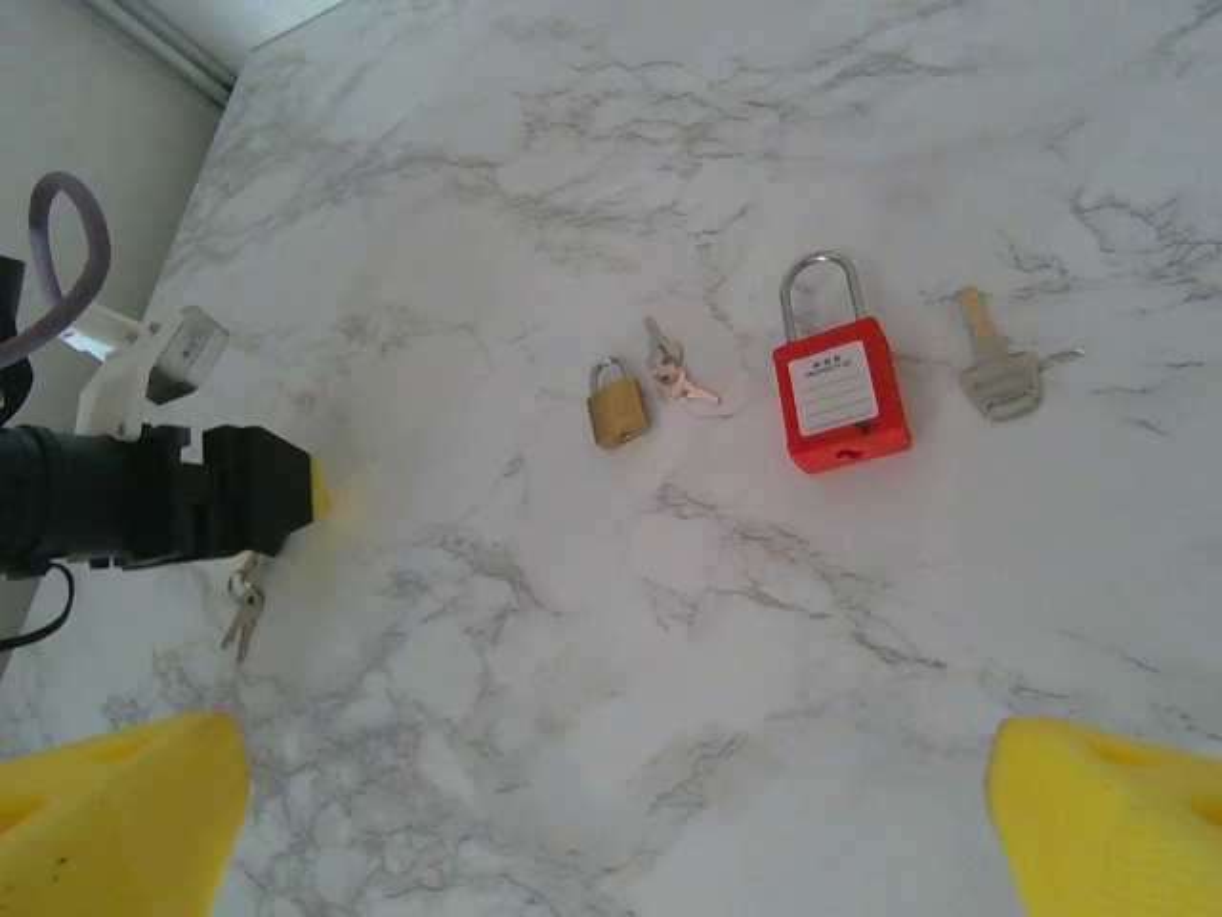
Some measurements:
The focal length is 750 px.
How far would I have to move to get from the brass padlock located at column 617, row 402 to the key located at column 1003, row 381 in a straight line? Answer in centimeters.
about 14.8 centimeters
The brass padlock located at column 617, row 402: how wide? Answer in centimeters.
about 2.5 centimeters
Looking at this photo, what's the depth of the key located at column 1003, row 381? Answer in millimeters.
about 250 millimeters
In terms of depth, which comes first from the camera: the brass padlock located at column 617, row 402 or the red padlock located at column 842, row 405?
the red padlock
